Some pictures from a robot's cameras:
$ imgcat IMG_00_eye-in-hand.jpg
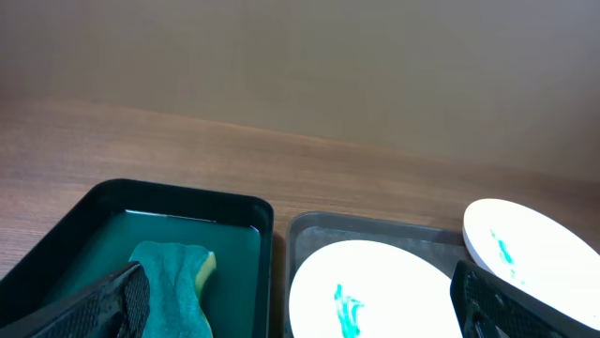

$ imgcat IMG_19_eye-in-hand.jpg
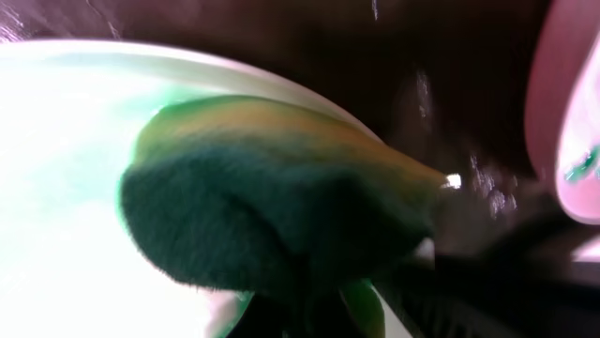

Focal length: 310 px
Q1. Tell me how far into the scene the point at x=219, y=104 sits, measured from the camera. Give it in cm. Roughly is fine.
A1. About 8 cm.

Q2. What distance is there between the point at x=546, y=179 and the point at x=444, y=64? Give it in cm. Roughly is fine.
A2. approx 9 cm

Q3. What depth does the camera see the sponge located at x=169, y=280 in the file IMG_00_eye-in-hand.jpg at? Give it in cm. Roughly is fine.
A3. Its depth is about 24 cm.

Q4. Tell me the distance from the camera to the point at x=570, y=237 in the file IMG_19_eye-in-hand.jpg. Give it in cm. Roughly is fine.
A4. I'd estimate 18 cm.

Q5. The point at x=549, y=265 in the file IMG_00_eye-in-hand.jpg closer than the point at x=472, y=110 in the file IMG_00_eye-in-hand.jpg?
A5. yes

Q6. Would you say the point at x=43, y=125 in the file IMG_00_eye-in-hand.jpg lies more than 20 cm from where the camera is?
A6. yes

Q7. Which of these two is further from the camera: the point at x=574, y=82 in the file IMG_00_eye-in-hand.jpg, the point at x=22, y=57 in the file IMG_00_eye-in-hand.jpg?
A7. Farther: the point at x=574, y=82 in the file IMG_00_eye-in-hand.jpg

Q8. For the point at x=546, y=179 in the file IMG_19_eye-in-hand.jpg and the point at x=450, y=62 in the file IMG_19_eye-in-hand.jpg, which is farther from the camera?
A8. The point at x=546, y=179 in the file IMG_19_eye-in-hand.jpg, by depth.

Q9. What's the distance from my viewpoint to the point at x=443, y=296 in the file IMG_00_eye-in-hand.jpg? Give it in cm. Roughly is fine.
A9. It's roughly 30 cm from the lens.

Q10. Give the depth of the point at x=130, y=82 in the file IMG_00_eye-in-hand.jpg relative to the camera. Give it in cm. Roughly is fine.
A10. Approximately 54 cm.

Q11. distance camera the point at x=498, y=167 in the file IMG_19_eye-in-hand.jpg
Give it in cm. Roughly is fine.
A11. Looks like 13 cm.

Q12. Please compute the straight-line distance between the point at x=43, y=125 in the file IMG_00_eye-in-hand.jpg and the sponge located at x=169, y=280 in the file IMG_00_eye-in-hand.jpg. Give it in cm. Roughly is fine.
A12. That's roughly 38 cm.

